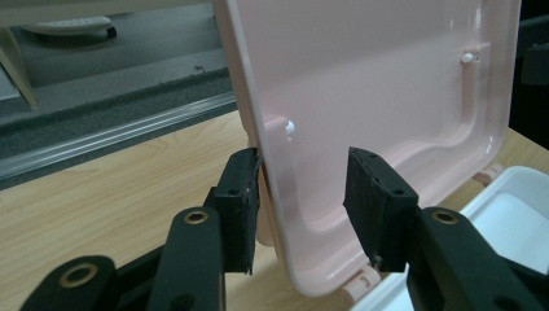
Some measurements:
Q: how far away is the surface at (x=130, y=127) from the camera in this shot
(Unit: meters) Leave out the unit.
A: 1.170
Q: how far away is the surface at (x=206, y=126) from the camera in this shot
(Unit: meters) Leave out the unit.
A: 0.383
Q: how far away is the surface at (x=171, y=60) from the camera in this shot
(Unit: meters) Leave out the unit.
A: 1.529
